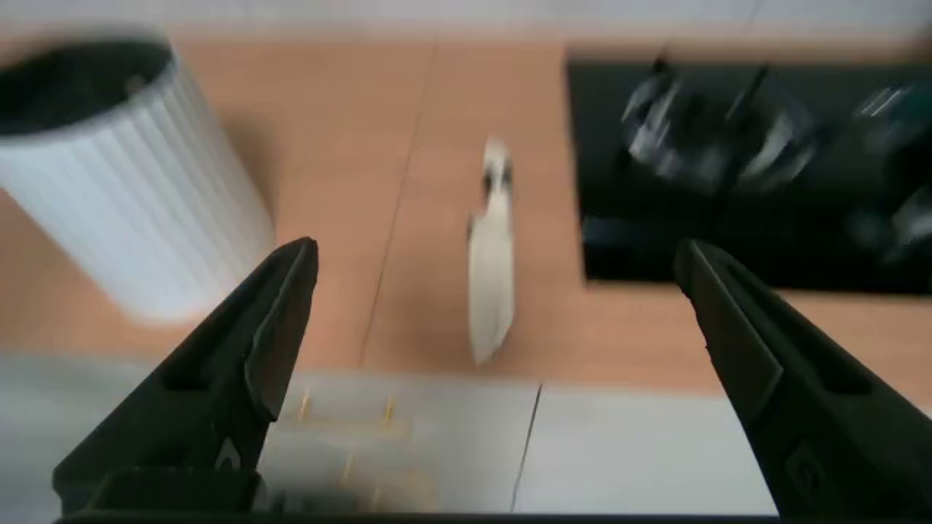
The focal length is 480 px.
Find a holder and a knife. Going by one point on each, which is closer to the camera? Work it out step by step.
Holder: at (124, 184), depth ≈ 32.4 cm
Knife: at (492, 262), depth ≈ 46.8 cm
Depths: 32.4 < 46.8
Closer to the camera: holder
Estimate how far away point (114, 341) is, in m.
0.436
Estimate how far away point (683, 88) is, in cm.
63.5
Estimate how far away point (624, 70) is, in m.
0.690
